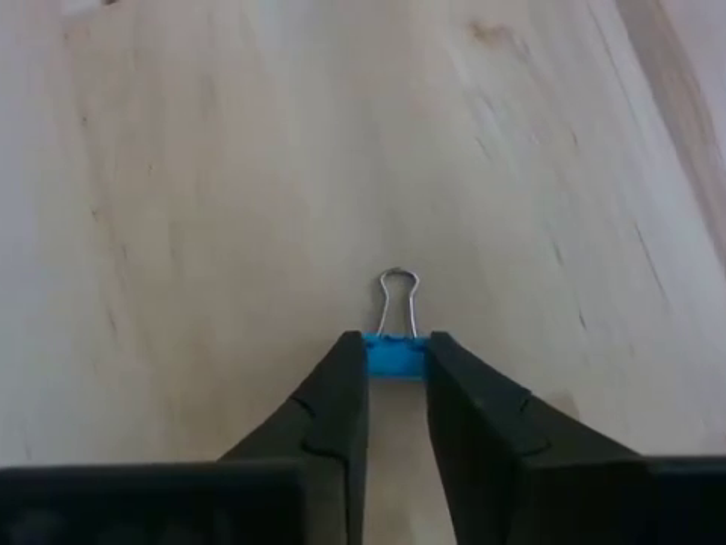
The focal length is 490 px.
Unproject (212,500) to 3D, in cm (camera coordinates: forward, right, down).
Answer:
(3.5, -1.1, 1.6)

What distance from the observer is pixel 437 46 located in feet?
0.380

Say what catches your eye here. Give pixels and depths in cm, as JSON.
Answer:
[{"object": "blue binder clip", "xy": [392, 358], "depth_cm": 10.1}]

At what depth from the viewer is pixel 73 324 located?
112 mm

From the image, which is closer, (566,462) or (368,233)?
(566,462)

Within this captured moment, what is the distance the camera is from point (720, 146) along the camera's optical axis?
113 millimetres

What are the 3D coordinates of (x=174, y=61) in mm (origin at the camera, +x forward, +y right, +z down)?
(117, -45, -51)

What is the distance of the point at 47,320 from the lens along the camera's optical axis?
11.2 cm

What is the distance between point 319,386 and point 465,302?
0.046 meters

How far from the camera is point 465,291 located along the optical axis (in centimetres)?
11.0

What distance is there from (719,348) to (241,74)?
126mm

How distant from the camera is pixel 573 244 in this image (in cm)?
11.1

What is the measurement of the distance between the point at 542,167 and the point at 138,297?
9.7cm

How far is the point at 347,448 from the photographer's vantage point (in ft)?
0.199

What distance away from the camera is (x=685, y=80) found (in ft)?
0.375

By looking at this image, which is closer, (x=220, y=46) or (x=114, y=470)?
(x=114, y=470)

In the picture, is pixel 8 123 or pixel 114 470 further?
pixel 8 123

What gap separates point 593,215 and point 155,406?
4.25 inches
